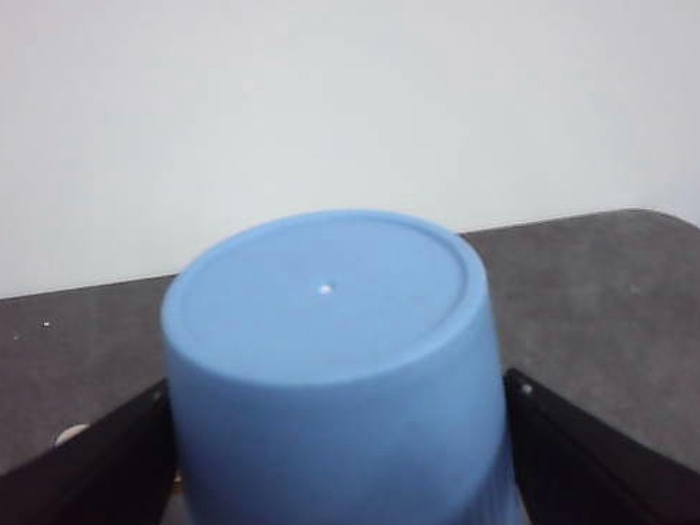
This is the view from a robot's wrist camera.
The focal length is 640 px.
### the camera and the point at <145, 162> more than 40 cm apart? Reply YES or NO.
YES

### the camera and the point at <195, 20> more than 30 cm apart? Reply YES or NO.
YES

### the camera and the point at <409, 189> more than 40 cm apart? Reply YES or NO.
YES

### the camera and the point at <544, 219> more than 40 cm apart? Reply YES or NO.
YES

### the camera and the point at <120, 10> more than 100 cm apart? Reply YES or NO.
NO

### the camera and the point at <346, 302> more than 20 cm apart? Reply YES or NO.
NO

